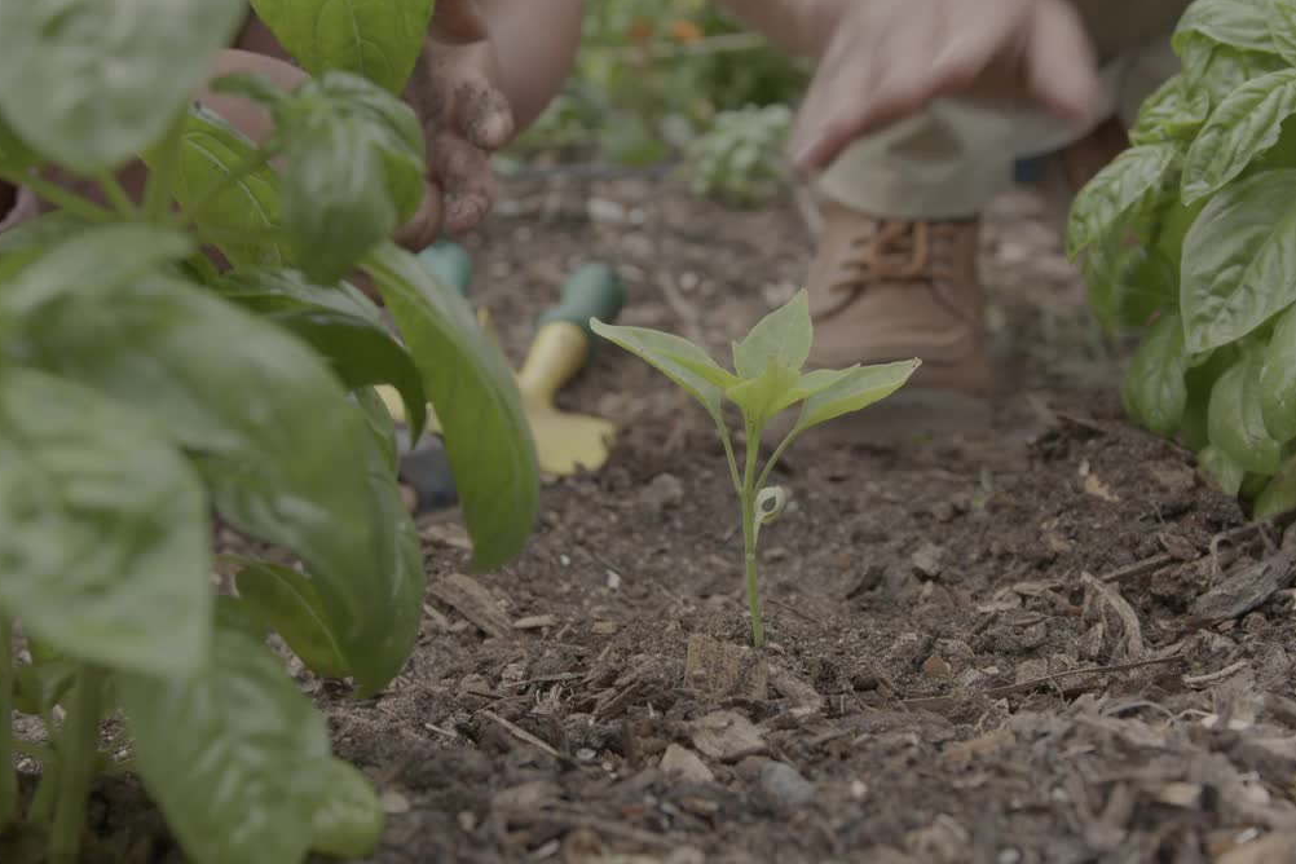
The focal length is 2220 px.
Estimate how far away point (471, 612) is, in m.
0.928
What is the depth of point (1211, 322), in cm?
86.9
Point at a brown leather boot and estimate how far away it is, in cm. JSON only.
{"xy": [900, 299], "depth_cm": 123.9}
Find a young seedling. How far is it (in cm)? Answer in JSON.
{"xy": [761, 405], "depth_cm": 81.2}
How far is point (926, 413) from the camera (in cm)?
119.6
